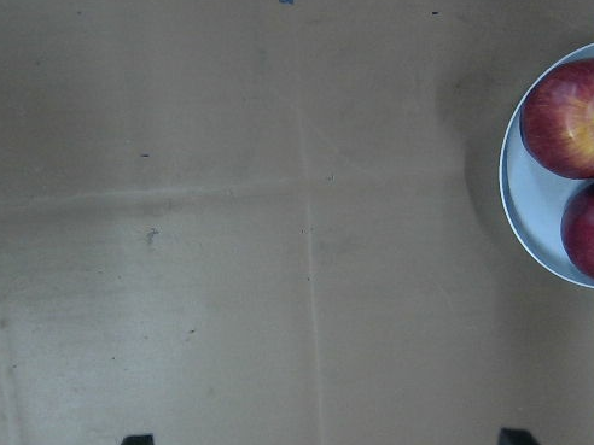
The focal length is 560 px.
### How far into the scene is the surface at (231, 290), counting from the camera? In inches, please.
17.2 in

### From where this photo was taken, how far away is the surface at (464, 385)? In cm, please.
45.0 cm

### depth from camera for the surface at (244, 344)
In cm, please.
44.1 cm

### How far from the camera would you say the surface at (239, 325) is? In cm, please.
43.9 cm

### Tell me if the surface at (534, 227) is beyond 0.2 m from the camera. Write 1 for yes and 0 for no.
1

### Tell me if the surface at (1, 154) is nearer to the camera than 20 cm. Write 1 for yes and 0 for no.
0

